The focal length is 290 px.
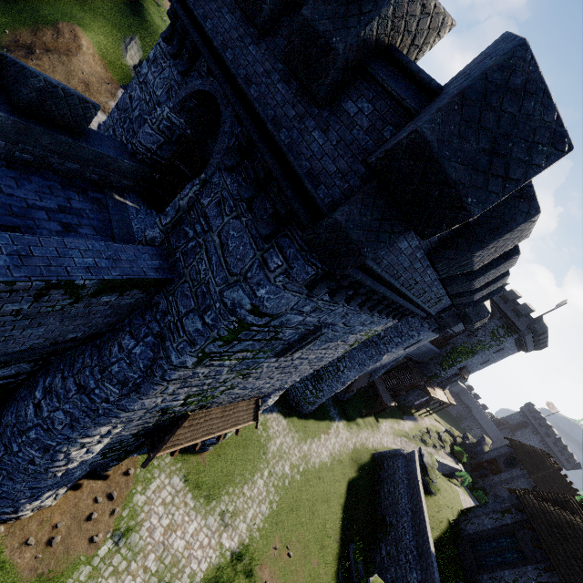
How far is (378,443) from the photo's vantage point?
33688 millimetres

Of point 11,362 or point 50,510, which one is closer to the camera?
point 11,362

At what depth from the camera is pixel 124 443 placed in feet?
34.7

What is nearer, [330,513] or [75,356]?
[75,356]

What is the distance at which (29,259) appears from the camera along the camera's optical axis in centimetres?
457

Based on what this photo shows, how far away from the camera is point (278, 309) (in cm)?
621

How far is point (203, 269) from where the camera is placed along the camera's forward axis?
6383mm

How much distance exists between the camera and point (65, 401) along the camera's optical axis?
739 centimetres

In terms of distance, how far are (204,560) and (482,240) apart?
57.4 ft

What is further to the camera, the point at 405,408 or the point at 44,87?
the point at 405,408

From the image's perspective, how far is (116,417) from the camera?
307 inches

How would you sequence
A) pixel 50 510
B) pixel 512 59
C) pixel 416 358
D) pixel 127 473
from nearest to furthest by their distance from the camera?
pixel 512 59 < pixel 50 510 < pixel 127 473 < pixel 416 358

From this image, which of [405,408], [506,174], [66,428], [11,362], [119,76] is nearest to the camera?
[506,174]

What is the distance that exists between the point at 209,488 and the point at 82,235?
586 inches

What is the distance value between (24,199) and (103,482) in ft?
39.3

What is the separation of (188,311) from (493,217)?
20.5 ft

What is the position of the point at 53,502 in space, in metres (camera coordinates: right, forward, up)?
(-8.75, 10.70, -7.74)

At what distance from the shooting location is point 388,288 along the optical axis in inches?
275

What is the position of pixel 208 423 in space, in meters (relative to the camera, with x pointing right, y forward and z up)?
(-3.36, 11.77, -5.31)

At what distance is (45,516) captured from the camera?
413 inches

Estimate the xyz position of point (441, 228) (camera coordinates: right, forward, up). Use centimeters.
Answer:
(202, 394, 86)

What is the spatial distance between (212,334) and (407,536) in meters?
24.8

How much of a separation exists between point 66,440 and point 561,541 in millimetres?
30021
